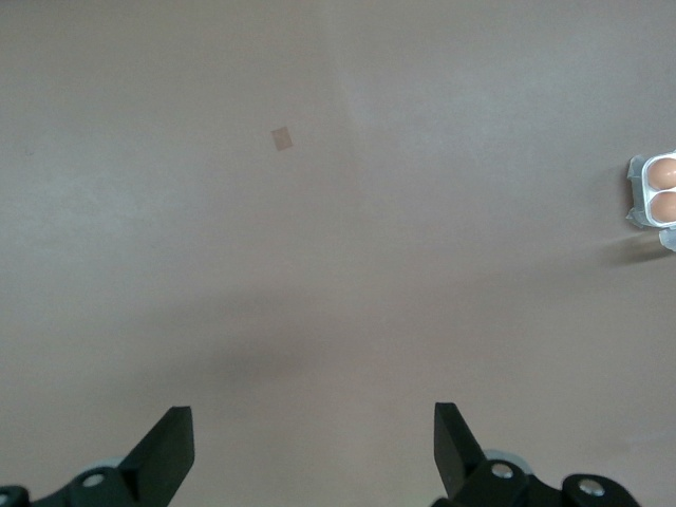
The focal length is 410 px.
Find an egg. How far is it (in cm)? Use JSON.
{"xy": [660, 176], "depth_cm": 54.3}
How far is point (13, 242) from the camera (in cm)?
61.4
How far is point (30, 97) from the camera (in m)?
0.583
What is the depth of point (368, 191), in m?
0.592
